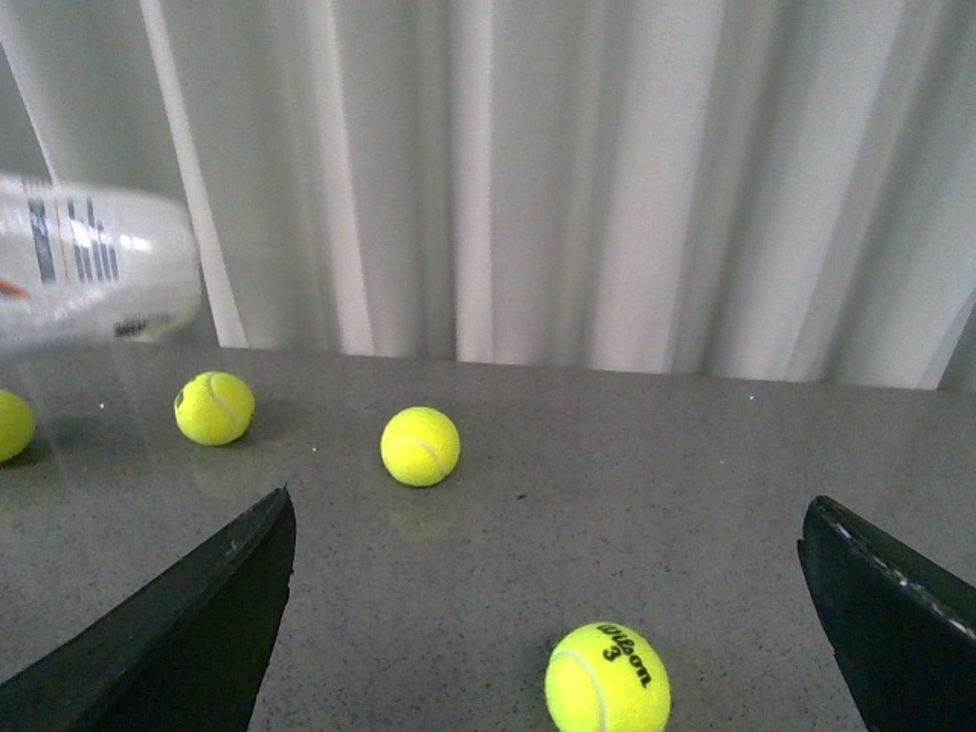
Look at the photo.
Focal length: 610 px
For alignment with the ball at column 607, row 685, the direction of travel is right.
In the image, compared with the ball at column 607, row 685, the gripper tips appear higher.
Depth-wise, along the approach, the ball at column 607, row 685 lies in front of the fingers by 0.112 m.
